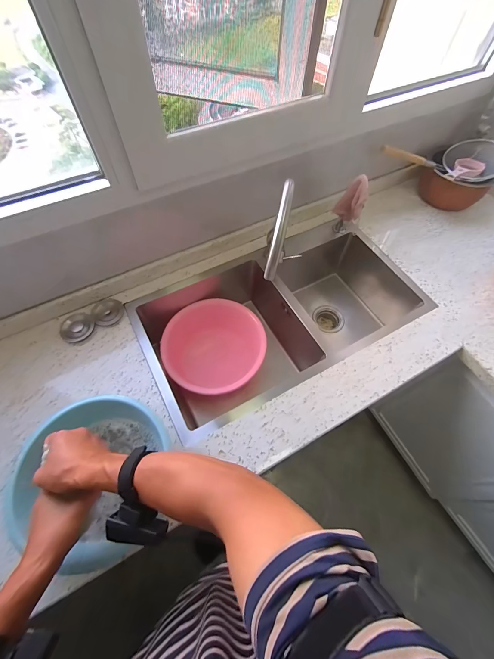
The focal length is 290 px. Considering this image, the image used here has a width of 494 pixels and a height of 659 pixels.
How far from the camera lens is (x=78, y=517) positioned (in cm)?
41.2

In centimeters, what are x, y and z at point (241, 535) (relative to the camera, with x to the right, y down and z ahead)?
(-0.5, 18.7, 26.5)

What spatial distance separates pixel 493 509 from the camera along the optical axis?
1009mm

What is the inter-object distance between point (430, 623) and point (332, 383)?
43.50 inches

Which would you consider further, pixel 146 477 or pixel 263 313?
pixel 263 313

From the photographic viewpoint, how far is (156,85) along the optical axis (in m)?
0.525

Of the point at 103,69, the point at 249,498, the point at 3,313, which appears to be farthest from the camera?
the point at 3,313

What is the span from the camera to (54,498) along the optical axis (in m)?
0.415

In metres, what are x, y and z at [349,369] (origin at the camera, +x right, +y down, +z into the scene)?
(0.256, 0.101, 0.727)

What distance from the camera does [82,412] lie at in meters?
0.641

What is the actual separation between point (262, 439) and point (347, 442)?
0.860 metres

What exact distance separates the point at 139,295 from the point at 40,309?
0.792 feet

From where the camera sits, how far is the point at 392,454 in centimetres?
136.0

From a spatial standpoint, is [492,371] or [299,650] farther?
[492,371]

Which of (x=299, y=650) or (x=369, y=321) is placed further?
(x=369, y=321)

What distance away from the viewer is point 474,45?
906mm

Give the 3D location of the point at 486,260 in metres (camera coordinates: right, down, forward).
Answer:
(0.749, -0.216, 0.908)

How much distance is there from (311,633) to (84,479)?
1.060 feet

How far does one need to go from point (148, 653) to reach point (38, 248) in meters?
0.743

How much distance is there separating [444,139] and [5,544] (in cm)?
164.8

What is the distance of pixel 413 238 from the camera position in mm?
960

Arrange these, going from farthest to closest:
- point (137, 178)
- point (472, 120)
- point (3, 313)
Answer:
point (472, 120) → point (3, 313) → point (137, 178)

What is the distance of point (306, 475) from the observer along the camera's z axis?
1.340 metres
